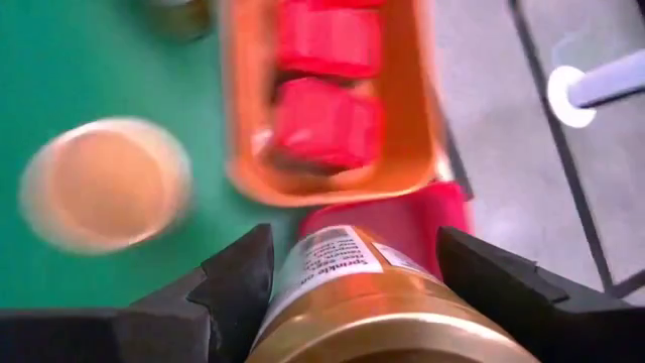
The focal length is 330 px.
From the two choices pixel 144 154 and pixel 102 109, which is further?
pixel 102 109

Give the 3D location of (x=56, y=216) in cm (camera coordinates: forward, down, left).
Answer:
(13.6, 1.4, 11.5)

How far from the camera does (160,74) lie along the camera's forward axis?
260 mm

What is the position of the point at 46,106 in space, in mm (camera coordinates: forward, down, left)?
(234, -57, 205)

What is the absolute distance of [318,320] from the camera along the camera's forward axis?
0.058 m

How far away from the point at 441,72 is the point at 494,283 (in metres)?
1.414

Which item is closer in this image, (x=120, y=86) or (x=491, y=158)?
(x=120, y=86)

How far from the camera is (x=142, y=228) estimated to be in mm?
146

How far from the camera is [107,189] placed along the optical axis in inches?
5.58

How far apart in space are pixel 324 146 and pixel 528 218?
1507mm

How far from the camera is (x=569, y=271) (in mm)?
1486

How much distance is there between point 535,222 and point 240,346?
5.422ft

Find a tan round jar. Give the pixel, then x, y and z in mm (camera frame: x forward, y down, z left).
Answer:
[378, 301], at (60, 22, -9)

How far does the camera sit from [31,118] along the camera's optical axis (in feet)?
0.758

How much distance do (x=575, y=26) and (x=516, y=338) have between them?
6.970ft

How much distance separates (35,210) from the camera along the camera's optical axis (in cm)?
22.7

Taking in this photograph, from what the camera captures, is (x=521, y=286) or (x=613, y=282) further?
(x=613, y=282)

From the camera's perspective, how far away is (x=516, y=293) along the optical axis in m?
0.068
